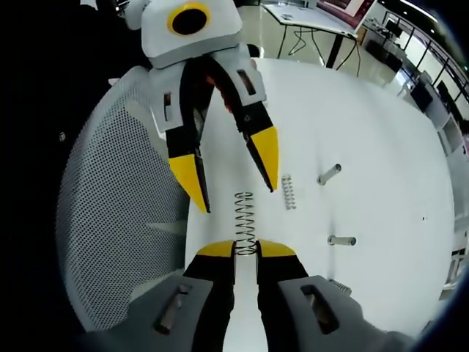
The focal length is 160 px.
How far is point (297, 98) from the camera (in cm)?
30.2
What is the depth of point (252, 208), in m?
0.225
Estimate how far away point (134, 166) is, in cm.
17.5
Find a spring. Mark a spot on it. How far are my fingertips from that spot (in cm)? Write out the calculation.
Where the fingertips would meet: pixel (244, 244), depth ≈ 12.5 cm
Spring: pixel (287, 185), depth ≈ 23.3 cm
Forward = object depth - fingertip depth = 23.3 - 12.5 = 10.8 cm
Right of the fingertips ≈ 6.9 cm
Down from the fingertips ≈ -4.4 cm
Total distance = √(forward² + right² + down²) = √(10.8² + 6.9² + (-4.4)²) = 13.6 cm
